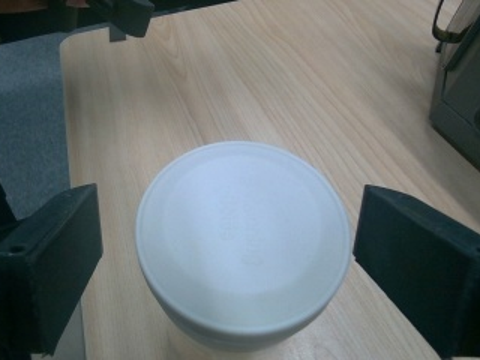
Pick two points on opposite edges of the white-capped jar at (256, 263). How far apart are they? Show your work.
Real span ≈ 6.2 cm
Opposite edges: (189, 151), (296, 330)
Span in the image = sqrt((296 - 189)^2 + (330 - 151)^2) = 209 px
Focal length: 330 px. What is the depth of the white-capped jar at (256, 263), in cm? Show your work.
Depth = focal length * real span / span in the image = 330 * 6.2 / 209 = 9.8 cm
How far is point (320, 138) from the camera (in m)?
0.289
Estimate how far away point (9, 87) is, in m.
1.468
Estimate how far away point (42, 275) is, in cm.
6.4
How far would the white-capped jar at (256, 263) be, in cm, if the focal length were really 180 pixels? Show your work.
Depth = focal length * real span / span in the image = 180 * 6.2 / 209 = 5.3 cm
